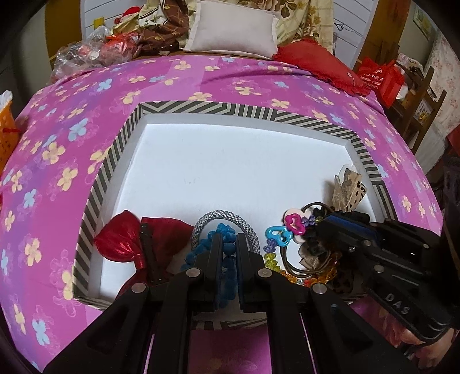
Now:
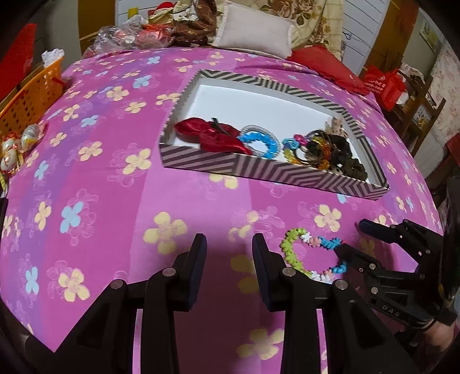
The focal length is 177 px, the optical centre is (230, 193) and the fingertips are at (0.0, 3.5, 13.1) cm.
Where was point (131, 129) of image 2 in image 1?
[61, 223]
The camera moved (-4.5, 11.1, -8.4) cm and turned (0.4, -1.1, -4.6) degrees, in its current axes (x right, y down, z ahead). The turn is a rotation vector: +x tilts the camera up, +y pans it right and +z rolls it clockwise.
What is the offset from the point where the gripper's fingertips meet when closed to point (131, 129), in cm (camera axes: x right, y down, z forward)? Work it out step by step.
In image 1: (61, 223)
Lens distortion: too large to triangulate
Depth ≈ 21.5 cm
Right of the camera ≈ -14.2 cm
Down from the camera ≈ -9.3 cm
Offset = (right, down, depth) - fingertips = (-14.2, -9.3, 21.5) - (0.0, 3.5, 13.1) = (-14.2, -12.8, 8.4) cm
Would closing now pinch that exact spot? no
